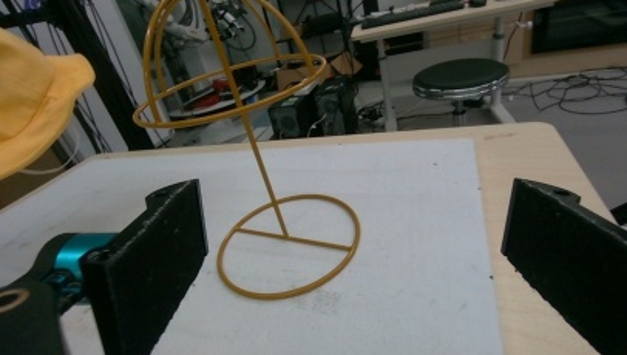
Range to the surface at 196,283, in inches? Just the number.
13.5

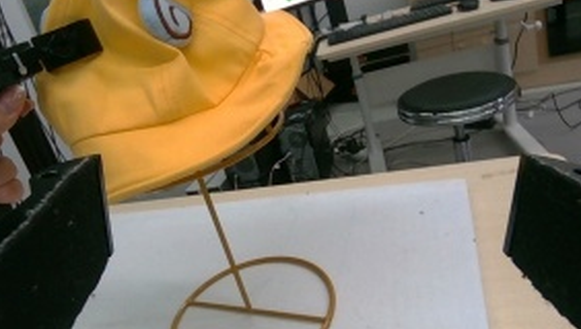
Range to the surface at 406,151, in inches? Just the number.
84.0

